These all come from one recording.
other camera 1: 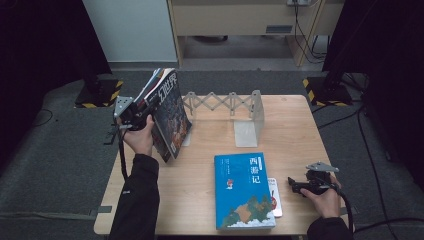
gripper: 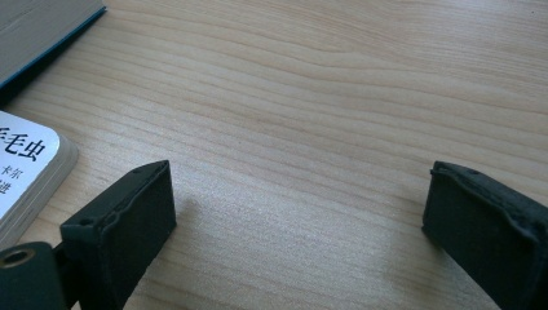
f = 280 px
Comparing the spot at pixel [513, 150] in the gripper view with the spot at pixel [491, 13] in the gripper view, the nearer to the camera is the spot at pixel [513, 150] in the gripper view.
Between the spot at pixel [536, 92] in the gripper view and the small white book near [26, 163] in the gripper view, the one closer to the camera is the small white book near [26, 163] in the gripper view.
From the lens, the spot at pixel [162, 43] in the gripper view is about 13.8cm away.
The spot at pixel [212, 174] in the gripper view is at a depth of 10.5cm.
